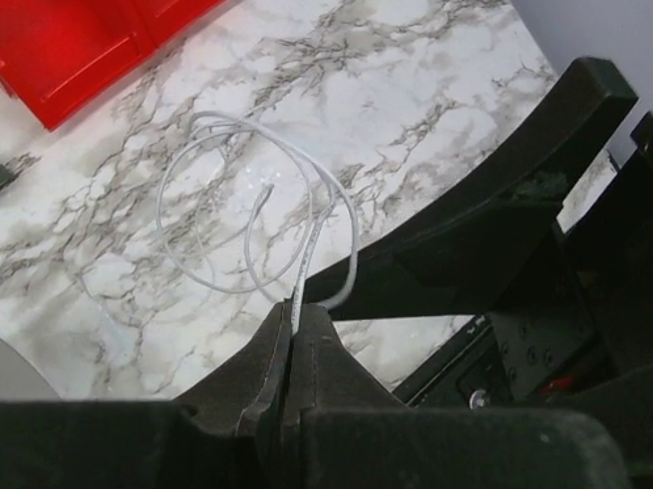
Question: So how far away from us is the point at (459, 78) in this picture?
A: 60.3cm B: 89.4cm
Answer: A

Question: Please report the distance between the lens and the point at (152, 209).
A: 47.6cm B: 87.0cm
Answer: A

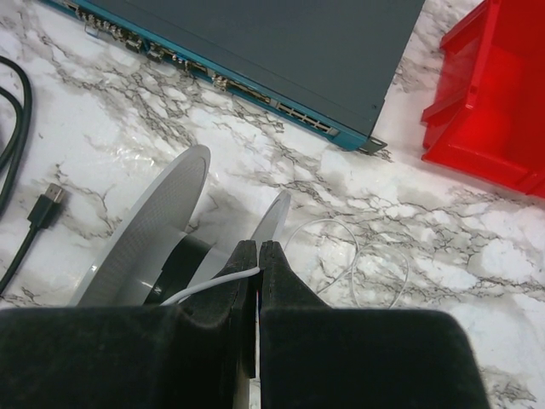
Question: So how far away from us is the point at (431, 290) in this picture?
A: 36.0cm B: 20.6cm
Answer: A

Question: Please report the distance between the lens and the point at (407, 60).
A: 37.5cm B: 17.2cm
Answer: A

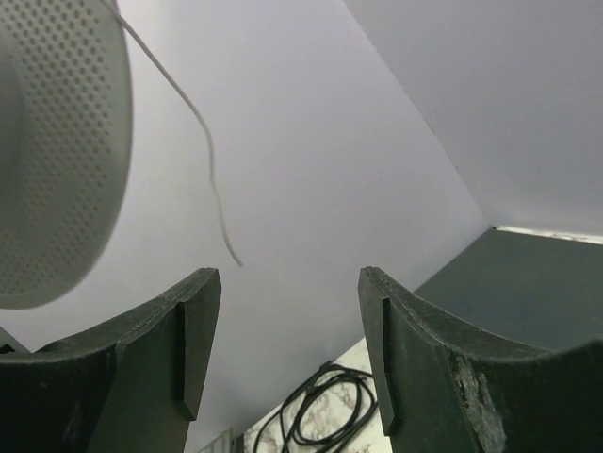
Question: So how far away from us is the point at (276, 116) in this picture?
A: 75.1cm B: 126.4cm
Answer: A

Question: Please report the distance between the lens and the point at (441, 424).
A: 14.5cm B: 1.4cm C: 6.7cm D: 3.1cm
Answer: C

